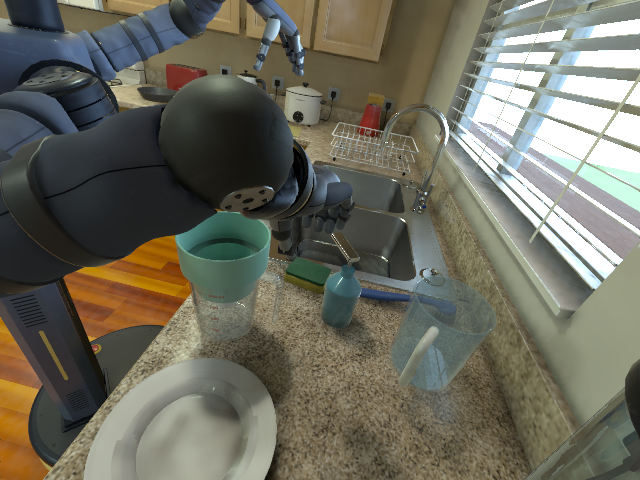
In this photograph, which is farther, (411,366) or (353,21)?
(353,21)

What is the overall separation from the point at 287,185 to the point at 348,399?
407 mm

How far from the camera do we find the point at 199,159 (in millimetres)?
138

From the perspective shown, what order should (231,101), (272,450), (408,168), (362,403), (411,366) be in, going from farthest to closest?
(408,168), (362,403), (411,366), (272,450), (231,101)

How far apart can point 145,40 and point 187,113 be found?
84.7 centimetres

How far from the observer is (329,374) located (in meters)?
0.505

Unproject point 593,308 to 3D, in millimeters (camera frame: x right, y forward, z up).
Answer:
(385, 415, -96)

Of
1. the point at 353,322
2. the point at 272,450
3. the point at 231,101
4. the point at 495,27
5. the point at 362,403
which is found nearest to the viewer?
the point at 231,101

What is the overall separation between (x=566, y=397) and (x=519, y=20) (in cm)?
113.7

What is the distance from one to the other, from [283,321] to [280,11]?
0.663 metres

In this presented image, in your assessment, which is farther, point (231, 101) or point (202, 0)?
point (202, 0)

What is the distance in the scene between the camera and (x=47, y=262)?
156 millimetres

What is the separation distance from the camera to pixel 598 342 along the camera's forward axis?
1.300 ft

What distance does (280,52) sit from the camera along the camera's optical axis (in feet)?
6.753

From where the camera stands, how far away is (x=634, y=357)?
1.143 ft

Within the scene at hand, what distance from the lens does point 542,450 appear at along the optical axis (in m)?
0.418

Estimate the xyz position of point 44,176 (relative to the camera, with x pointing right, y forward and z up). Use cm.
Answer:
(-13.1, 14.0, 3.0)

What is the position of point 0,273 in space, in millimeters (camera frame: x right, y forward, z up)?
(-164, 151, -17)

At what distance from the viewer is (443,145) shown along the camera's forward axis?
3.206 ft

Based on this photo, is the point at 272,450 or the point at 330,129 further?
the point at 330,129

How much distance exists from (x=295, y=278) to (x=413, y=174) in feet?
3.497

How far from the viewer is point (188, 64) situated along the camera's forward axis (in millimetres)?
2199

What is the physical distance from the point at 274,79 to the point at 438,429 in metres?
2.293
